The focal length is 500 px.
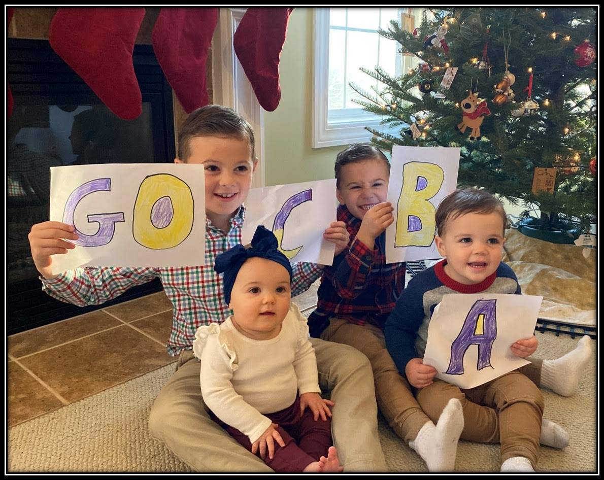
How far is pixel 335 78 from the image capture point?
2746 millimetres

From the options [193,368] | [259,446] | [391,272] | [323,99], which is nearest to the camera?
[259,446]

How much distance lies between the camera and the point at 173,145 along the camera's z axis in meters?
1.86

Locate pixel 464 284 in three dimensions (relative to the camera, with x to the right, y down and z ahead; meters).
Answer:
(0.34, 0.09, 1.06)

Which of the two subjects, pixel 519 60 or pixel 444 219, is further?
pixel 519 60

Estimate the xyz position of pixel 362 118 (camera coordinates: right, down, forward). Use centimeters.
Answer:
(35, -71, 293)

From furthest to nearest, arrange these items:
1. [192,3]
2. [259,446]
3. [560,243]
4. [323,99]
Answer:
[323,99] → [560,243] → [192,3] → [259,446]

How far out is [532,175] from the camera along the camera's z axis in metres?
1.82

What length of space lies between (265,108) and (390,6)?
56 centimetres

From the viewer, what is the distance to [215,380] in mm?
893

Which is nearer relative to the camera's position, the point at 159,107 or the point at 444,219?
the point at 444,219

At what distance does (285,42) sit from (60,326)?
1574mm

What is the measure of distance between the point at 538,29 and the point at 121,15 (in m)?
1.32

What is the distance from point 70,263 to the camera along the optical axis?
3.25ft

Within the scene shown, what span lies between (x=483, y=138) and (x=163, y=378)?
1.46 m

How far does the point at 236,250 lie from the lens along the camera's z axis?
918mm

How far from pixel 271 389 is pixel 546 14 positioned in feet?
5.01

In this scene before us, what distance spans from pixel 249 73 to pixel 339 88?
3.61 feet

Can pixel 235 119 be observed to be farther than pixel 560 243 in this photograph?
No

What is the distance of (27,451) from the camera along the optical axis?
3.39 ft

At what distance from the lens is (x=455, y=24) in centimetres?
177

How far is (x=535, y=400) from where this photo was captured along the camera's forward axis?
98cm

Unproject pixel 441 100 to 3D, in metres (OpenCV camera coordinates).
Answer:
(0.53, -0.53, 1.90)
